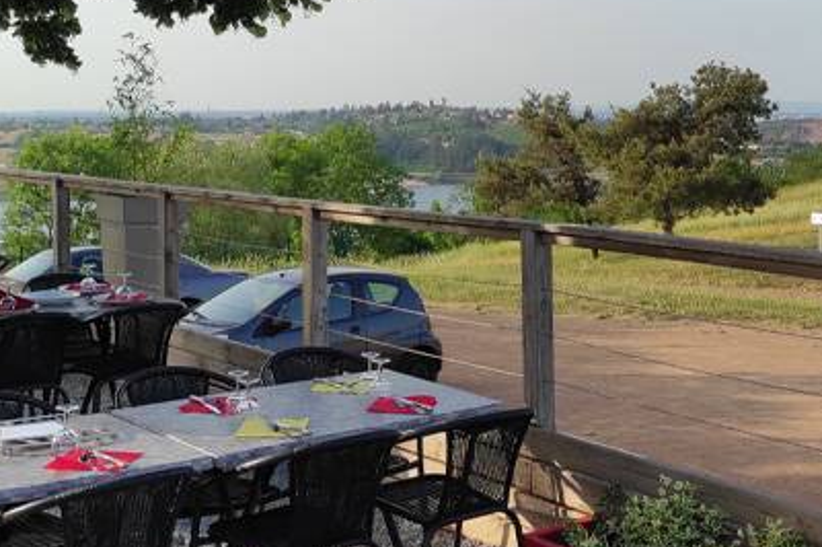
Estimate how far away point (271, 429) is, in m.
4.473
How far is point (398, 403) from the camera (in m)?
4.875
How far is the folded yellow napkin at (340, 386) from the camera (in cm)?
519.5
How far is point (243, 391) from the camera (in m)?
4.883
